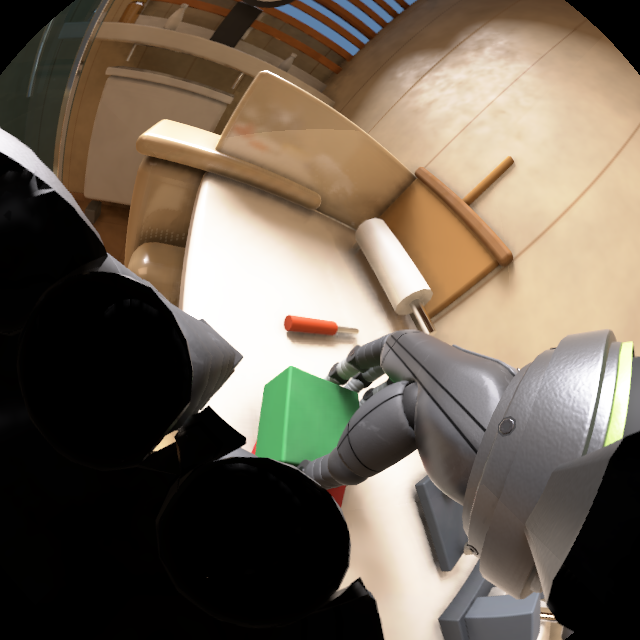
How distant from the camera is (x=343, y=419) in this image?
0.476 feet

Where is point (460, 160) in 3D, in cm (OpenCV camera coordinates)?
(29.7, -33.7, 37.5)

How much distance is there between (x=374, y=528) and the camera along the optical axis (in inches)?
6.22

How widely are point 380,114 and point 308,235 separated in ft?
1.902

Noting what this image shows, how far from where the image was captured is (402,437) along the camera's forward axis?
67mm

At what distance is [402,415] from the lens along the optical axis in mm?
68

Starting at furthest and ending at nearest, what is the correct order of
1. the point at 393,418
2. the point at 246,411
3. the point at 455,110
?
1. the point at 455,110
2. the point at 246,411
3. the point at 393,418

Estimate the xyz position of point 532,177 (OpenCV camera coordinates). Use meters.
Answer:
(0.378, -0.253, 0.259)

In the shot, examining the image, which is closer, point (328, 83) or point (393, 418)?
point (393, 418)

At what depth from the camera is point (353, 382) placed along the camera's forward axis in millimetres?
172

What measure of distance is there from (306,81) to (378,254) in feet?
3.982

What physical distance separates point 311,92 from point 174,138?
84.0 cm

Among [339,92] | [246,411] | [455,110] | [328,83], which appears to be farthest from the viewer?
[328,83]

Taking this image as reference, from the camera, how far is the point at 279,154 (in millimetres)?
353

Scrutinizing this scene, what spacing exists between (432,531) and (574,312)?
1.153 ft

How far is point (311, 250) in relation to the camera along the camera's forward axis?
36.9cm

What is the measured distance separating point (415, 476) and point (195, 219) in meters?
0.405

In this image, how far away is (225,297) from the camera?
21.8 centimetres

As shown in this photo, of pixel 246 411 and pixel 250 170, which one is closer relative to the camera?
pixel 246 411

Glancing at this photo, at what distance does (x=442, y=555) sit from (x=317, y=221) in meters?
0.563

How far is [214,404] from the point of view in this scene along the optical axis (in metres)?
0.156

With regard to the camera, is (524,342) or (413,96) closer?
(524,342)

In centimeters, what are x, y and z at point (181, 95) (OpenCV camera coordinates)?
(-60.9, -98.8, 61.1)
